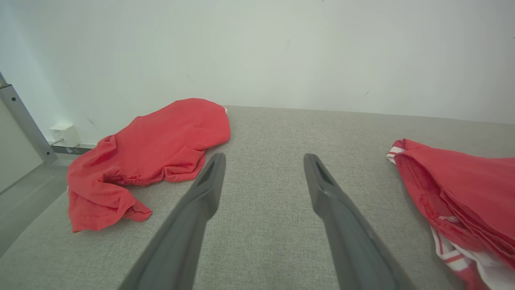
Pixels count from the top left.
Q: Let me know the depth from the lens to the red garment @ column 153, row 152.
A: 29.5 cm
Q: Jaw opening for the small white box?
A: 9.8 cm
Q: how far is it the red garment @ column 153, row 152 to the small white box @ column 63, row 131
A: 81.7 cm
